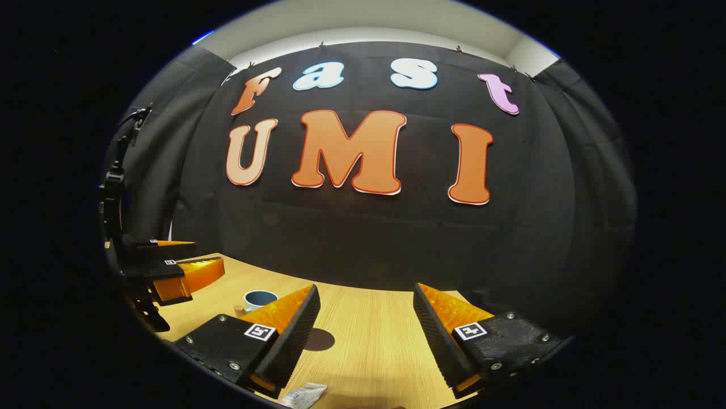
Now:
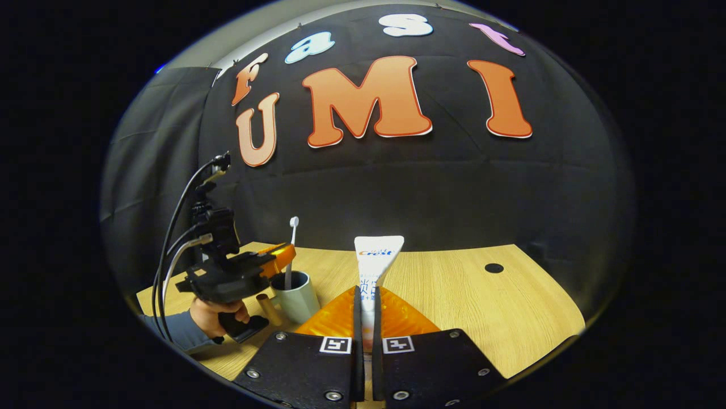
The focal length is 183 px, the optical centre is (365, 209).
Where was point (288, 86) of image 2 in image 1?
[288, 115]
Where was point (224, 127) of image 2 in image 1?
[218, 135]
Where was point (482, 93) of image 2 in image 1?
[454, 160]
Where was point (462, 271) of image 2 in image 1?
[406, 308]
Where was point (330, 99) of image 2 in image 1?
[321, 142]
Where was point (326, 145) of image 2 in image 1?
[307, 186]
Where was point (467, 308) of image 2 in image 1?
[404, 338]
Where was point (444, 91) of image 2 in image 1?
[421, 156]
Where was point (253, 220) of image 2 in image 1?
[221, 233]
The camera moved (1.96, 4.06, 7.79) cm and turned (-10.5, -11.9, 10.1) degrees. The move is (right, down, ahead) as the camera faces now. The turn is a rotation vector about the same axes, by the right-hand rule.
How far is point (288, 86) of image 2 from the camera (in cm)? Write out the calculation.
Match in image 1: (288, 115)
Lens distortion: too large to triangulate
Depth by eye ≈ 44.1 cm
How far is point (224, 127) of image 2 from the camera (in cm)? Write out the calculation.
Match in image 1: (218, 135)
Lens distortion: too large to triangulate
Depth by eye ≈ 57.9 cm
